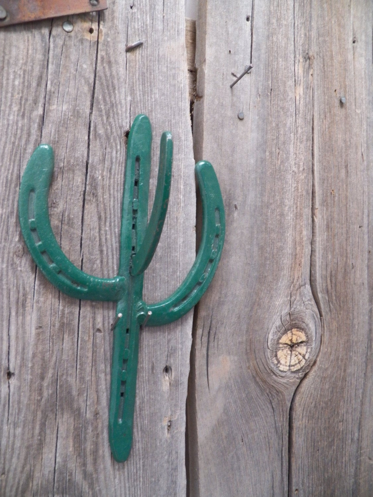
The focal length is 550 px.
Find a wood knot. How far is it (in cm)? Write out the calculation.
Position in the image: (294, 343)
Edges: (280, 375), (308, 308)
Apparent span = sqrt((308 - 280)**2 + (375 - 308)**2) = 73 px
Physical span ~ 7.2 cm
Distance = focal length * physical span / apparent span = 550 * 7.2 / 73 = 54.2 cm
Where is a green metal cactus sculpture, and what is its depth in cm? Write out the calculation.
Position in the image: (128, 261)
Edges: (126, 457), (133, 122)
Apparent span = sqrt((133 - 126)**2 + (457 - 122)**2) = 335 px
Physical span ~ 28.4 cm
Distance = focal length * physical span / apparent span = 550 * 28.4 / 335 = 46.6 cm
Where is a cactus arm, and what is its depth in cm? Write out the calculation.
Position in the image: (203, 256)
Edges: (170, 321), (213, 169)
Apparent span = sqrt((213 - 170)**2 + (321 - 169)**2) = 158 px
Physical span ~ 14.1 cm
Distance = focal length * physical span / apparent span = 550 * 14.1 / 158 = 49.1 cm
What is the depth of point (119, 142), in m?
0.467
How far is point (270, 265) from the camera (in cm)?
52.4
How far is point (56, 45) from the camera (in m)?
0.444
